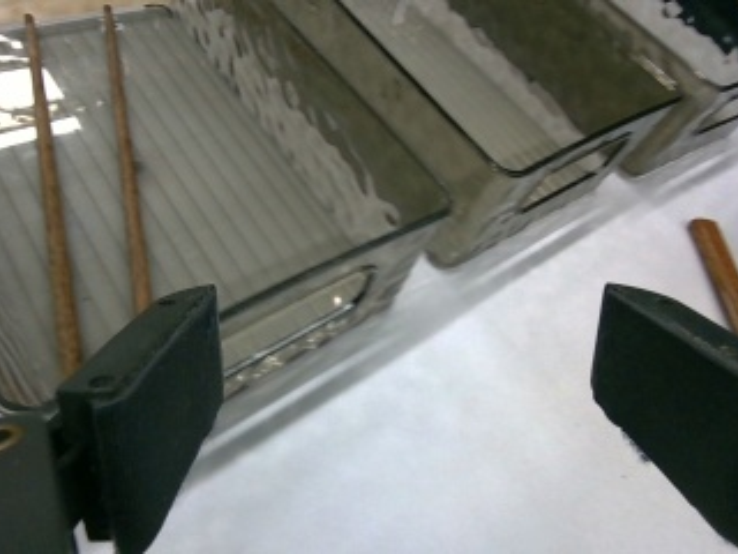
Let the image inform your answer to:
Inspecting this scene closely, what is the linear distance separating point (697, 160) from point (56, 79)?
437 millimetres

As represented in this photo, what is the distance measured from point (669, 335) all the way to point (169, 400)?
7.9 cm

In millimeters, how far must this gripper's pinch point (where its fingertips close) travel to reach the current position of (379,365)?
120

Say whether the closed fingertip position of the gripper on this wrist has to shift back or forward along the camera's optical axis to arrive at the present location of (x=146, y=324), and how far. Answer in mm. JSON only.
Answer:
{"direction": "back", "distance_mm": 32}

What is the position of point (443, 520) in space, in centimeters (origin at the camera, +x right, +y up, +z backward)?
(3.0, -9.8, -20.0)

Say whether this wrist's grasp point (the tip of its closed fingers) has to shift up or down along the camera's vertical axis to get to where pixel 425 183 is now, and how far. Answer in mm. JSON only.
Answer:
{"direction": "up", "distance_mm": 44}

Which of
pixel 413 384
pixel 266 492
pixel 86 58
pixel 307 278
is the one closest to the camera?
pixel 307 278

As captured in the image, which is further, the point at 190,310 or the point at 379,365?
the point at 379,365

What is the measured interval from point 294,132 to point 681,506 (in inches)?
10.16

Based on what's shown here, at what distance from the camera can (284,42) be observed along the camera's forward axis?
9.09 inches

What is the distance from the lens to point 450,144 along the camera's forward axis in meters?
0.216

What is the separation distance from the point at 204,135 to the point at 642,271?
269 mm

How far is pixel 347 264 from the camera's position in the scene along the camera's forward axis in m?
0.164

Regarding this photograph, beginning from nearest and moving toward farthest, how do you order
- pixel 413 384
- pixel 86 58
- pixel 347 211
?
pixel 413 384
pixel 347 211
pixel 86 58

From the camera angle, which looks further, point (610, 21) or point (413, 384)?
point (610, 21)

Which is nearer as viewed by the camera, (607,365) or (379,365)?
(607,365)

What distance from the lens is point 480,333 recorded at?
0.825ft

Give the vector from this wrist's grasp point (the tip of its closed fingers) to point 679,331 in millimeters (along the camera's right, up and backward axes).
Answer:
(39, -1, 35)

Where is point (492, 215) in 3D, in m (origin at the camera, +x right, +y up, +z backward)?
(0.057, 0.028, -0.231)

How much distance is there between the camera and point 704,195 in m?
0.360

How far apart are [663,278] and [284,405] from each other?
0.241 metres

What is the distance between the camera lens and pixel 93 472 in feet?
0.209

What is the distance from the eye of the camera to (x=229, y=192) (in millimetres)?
258

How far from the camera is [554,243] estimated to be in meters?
0.298

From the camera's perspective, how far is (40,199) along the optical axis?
0.231 metres

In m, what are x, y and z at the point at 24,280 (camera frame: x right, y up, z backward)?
(-0.144, -0.001, -0.208)

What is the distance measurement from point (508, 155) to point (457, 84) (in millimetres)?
70
